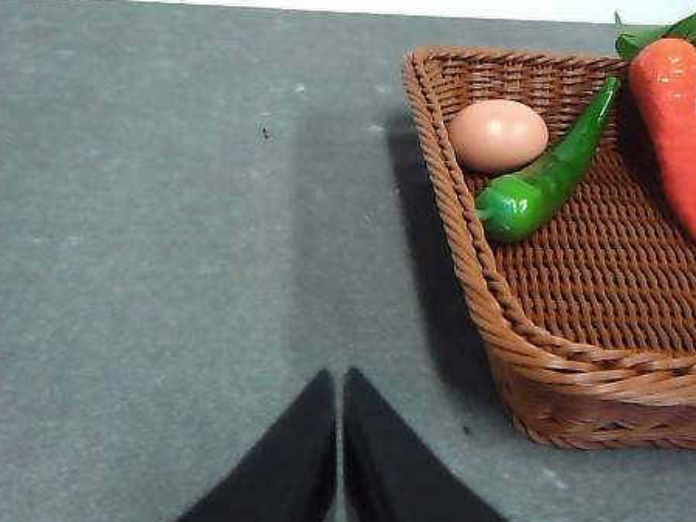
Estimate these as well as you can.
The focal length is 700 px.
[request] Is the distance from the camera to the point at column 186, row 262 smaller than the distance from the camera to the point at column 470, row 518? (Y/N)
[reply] N
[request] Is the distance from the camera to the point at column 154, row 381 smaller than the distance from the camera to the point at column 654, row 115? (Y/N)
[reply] Y
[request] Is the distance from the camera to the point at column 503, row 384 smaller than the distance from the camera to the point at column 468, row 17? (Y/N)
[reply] Y
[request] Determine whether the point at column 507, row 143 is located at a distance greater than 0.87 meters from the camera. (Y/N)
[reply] N
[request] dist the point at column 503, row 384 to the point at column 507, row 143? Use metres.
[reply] 0.182 meters
